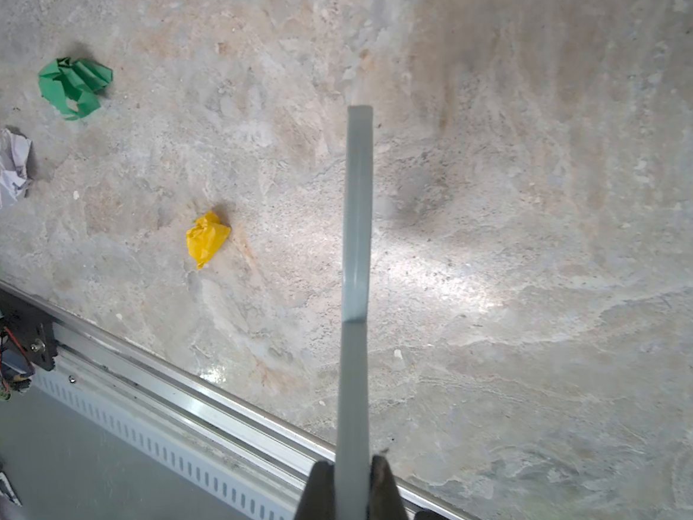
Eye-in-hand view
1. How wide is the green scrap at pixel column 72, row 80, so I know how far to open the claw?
Around 4.6 centimeters
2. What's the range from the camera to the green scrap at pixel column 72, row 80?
Around 28.7 centimeters
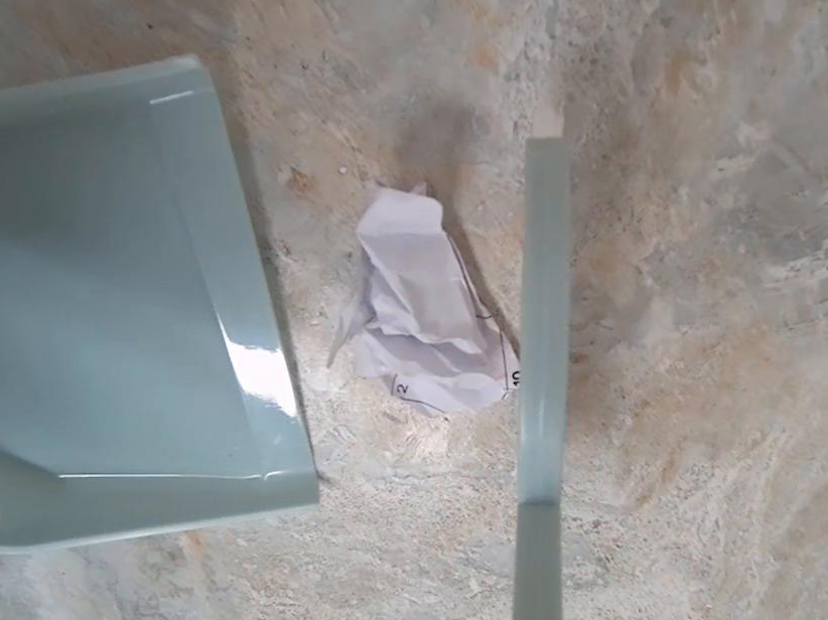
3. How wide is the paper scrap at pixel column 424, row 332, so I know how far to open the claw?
Around 4.7 centimeters
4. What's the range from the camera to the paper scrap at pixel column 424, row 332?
Around 20.7 centimeters
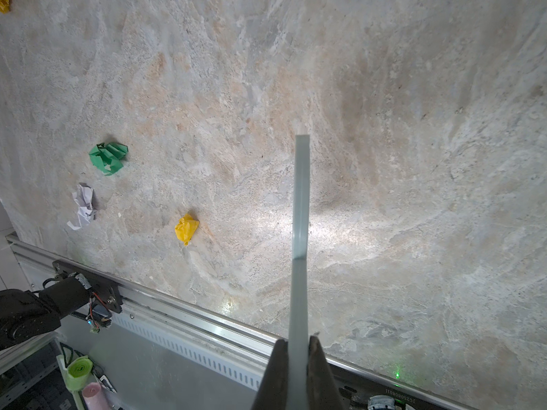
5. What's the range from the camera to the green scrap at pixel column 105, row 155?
Around 31.0 centimeters
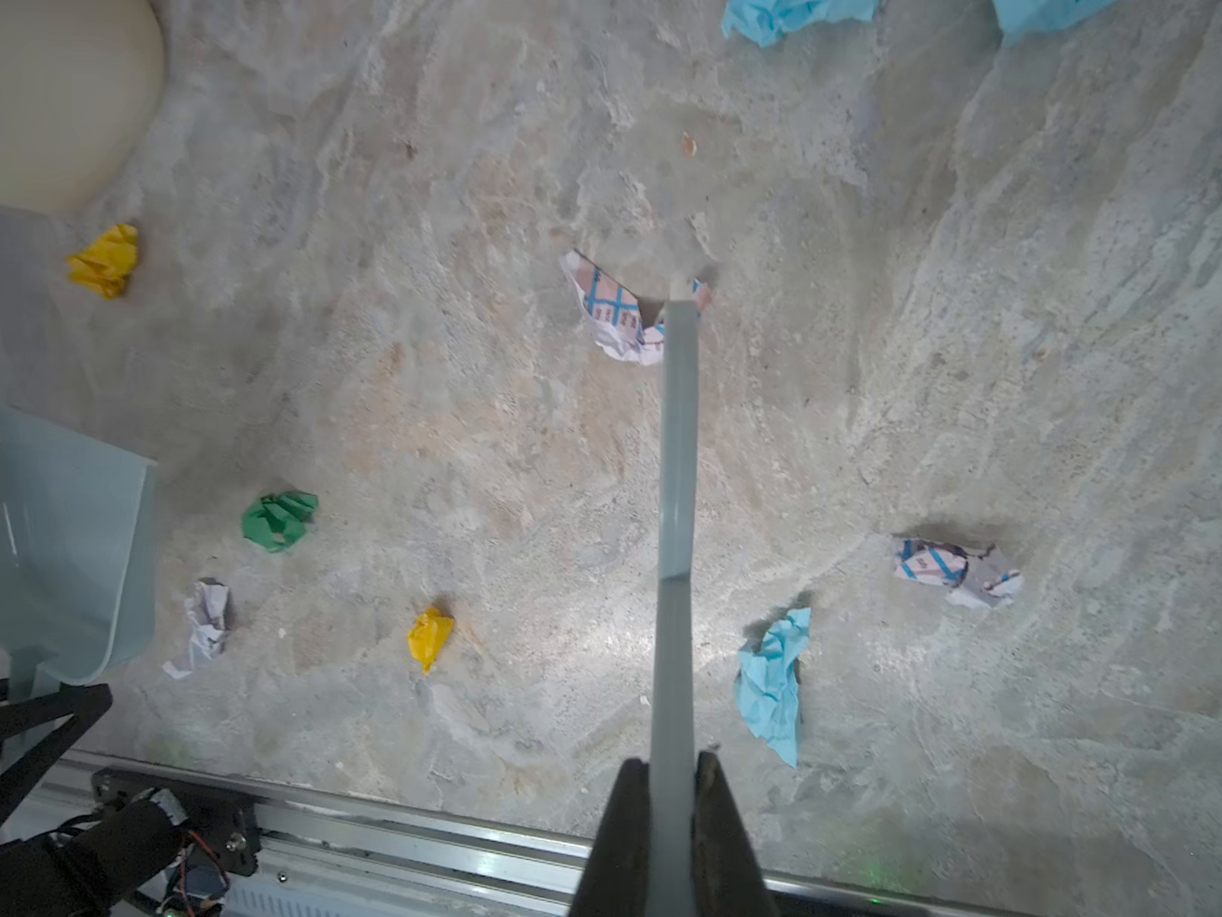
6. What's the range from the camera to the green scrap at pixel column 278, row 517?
Around 37.4 centimeters
